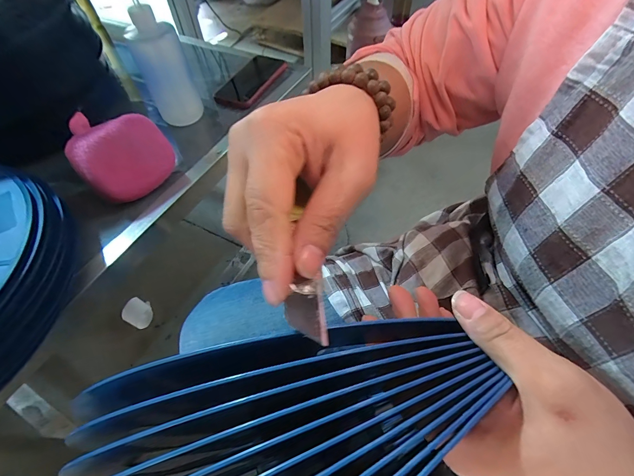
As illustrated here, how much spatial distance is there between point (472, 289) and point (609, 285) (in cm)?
11.8

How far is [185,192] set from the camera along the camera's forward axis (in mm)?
464

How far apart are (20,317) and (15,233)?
84mm

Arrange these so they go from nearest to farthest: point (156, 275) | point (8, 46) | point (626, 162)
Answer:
point (626, 162), point (8, 46), point (156, 275)

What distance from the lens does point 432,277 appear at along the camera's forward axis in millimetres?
331

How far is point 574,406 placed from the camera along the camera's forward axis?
0.416ft

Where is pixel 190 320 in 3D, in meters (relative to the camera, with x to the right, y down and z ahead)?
(-0.145, 0.095, 0.361)

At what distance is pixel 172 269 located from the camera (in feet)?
2.788

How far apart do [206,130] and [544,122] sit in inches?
19.01

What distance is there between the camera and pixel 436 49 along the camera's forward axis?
0.885 feet

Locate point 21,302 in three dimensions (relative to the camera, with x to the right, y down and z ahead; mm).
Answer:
(-292, 64, 313)

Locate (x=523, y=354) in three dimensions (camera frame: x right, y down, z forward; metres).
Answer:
(0.091, 0.052, 0.140)

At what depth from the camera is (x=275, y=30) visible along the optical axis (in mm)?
1912

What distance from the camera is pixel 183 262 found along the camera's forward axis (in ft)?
2.839

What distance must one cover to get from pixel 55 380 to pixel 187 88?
2.316ft

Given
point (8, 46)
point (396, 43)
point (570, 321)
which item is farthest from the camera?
point (8, 46)

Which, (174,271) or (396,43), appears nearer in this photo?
(396,43)

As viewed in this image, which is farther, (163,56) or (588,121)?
(163,56)

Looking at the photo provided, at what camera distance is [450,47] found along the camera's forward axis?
0.258 m

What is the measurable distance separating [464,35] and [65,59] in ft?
1.823

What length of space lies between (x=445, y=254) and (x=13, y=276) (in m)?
0.430

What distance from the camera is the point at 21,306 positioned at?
0.313m

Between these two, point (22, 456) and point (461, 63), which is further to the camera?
point (22, 456)
